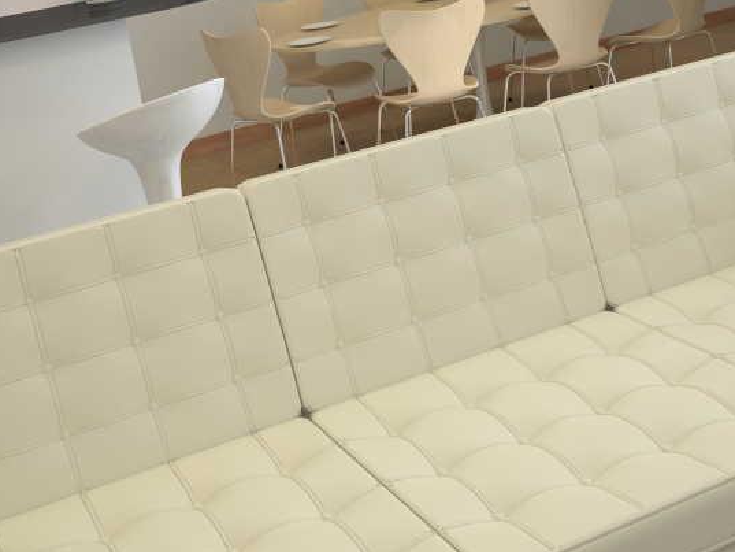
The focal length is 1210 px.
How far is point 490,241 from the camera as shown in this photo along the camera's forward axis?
2.75 metres

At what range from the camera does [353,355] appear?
2.62 m

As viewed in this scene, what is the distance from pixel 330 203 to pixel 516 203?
455 millimetres

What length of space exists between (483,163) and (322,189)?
1.31 ft

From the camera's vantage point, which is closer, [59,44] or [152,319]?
[152,319]

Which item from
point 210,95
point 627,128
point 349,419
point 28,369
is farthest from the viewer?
point 210,95

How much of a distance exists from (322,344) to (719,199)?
109 centimetres

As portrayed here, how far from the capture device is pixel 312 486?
2291 mm

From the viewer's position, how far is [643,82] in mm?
2929

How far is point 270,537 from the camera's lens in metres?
2.15

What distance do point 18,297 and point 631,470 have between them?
119cm

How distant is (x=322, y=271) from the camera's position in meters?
2.60

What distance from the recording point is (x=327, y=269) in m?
2.60

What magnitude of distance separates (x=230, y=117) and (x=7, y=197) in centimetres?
363

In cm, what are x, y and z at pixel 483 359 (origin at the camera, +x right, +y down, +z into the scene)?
(25, 18, 270)

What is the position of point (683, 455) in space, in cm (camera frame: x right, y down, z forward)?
(56, 32, 222)

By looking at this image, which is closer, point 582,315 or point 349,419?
point 349,419

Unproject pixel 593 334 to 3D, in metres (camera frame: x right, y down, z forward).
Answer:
(0.50, 0.13, 2.75)

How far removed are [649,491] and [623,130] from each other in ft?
3.51

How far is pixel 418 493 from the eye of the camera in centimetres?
221

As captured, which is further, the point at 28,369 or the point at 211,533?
the point at 28,369

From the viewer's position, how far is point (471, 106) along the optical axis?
24.2 feet

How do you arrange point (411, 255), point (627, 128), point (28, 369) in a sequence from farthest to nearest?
1. point (627, 128)
2. point (411, 255)
3. point (28, 369)
